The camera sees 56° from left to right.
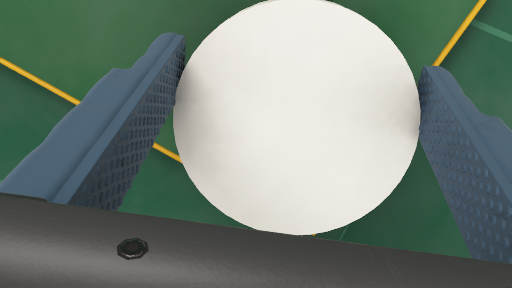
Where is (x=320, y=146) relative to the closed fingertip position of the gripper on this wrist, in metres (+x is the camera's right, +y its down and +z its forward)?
(0.008, 0.030, -0.009)

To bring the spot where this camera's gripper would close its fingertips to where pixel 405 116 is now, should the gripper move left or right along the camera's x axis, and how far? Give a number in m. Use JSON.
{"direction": "right", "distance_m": 0.041}

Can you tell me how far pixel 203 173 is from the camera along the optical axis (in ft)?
0.67

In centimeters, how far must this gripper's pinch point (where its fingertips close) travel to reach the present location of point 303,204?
5.5

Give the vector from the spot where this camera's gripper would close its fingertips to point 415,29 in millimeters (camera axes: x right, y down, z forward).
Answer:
(59, -27, 28)

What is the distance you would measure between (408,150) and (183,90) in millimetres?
94

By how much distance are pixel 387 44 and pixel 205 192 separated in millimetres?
96

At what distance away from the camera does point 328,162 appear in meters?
0.20

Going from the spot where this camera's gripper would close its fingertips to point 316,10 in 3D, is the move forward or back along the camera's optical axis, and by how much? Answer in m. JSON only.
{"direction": "back", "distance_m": 0.027}

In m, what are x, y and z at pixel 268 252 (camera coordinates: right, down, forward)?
(0.002, 0.017, 0.076)

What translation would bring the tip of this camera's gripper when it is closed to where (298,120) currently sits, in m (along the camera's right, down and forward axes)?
(-0.002, 0.020, -0.012)

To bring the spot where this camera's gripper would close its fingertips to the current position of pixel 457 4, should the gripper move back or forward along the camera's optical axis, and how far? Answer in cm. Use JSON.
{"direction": "forward", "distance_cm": 2.3}

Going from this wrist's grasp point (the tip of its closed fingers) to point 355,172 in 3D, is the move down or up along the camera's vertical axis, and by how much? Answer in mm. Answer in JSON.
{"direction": "down", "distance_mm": 41}

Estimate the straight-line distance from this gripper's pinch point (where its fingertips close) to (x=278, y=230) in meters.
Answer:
0.07

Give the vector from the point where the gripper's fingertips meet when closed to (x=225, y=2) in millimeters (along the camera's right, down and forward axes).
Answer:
(-34, -40, 29)

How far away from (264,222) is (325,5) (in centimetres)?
9.4

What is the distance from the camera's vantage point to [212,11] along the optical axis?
0.775 feet

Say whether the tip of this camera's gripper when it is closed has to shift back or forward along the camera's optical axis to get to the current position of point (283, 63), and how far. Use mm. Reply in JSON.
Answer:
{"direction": "back", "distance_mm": 19}

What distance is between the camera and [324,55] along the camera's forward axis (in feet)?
0.60

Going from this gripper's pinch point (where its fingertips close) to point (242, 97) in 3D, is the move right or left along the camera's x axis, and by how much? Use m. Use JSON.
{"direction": "left", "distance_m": 0.024}
